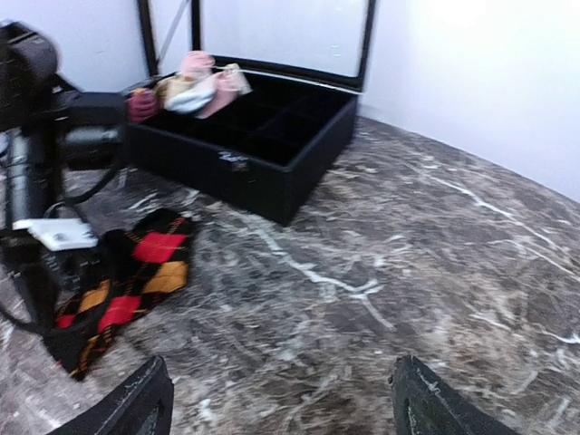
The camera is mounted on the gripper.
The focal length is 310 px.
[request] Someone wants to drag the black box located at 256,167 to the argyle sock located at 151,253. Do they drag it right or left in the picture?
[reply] left
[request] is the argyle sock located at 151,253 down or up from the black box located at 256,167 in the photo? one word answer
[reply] down
